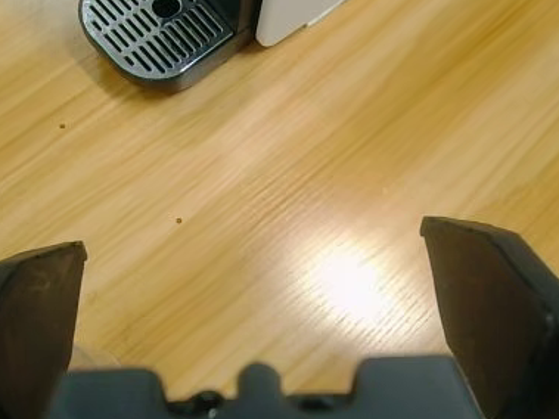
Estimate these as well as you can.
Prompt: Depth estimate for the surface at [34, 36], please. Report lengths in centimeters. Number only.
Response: 30.3

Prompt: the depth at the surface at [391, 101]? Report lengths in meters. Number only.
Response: 0.345

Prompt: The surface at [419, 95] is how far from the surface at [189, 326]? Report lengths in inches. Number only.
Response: 9.5

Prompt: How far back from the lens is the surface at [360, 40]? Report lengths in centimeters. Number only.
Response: 35.5

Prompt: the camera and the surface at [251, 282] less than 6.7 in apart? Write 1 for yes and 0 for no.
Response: 0

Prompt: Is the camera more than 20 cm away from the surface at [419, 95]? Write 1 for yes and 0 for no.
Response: 1

